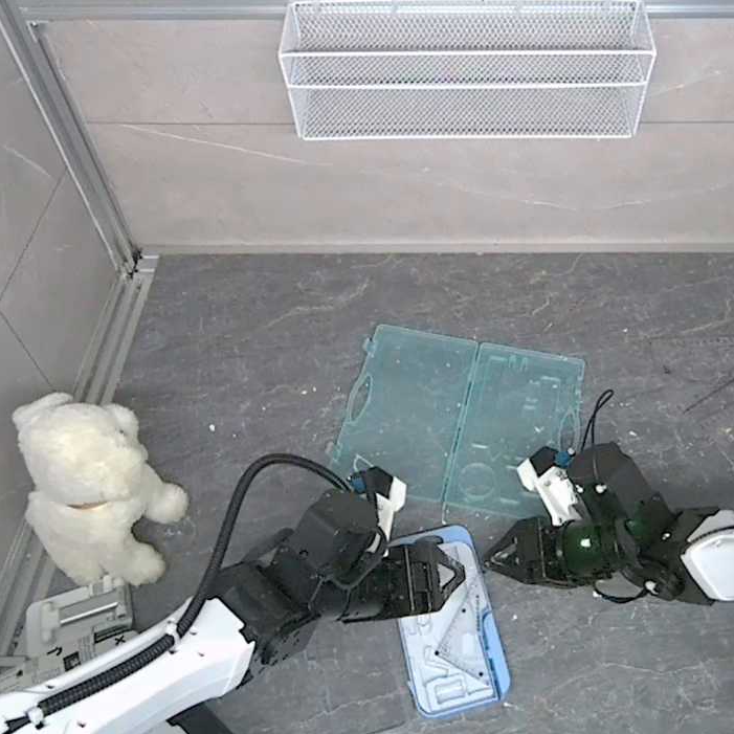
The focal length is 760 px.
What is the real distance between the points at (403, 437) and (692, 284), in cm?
51.7
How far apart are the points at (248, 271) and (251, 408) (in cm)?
26.4
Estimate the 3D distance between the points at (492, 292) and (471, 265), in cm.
6.4
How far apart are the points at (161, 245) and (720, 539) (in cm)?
99.2
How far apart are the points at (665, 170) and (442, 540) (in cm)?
64.3
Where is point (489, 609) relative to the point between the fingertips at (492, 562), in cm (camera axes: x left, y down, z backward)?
0.4, 4.8, 1.7
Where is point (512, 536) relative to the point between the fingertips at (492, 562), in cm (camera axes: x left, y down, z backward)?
-1.9, -4.3, 4.4
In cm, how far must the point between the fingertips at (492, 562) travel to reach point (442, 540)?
7.0
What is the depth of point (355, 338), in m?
1.119
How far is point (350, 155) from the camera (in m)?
1.126
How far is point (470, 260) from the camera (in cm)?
122.2
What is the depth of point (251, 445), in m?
1.009
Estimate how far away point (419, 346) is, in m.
1.115
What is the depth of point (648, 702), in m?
0.812
